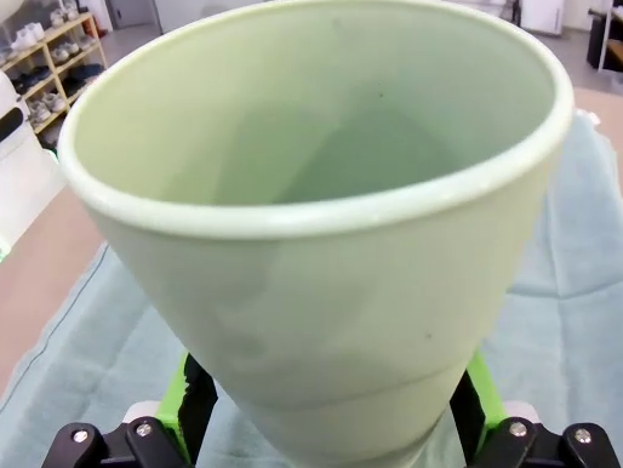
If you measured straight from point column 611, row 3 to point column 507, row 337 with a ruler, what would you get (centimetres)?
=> 296
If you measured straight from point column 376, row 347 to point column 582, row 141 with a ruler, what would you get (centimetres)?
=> 30
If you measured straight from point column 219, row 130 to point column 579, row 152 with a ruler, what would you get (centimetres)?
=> 28
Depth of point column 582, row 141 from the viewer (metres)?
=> 0.28
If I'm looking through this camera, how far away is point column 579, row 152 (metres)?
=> 0.28
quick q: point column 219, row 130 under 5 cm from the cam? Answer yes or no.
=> No.
